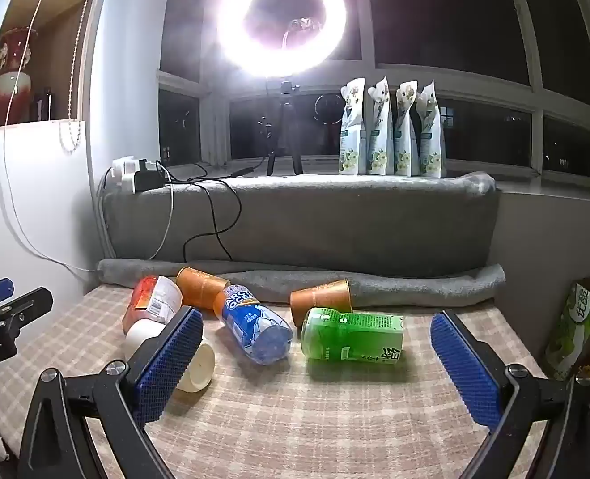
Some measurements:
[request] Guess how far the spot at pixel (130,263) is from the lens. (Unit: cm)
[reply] 52.1 cm, roughly.
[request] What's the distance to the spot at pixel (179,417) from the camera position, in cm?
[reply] The spot at pixel (179,417) sits about 23.7 cm away.
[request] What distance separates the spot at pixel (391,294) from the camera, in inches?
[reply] Roughly 16.1 in.
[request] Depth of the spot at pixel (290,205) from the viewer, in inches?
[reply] I'd say 18.3 in.
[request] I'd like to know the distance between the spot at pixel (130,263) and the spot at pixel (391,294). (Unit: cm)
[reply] approx 52.0 cm
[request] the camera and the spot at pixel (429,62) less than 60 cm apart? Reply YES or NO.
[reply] NO
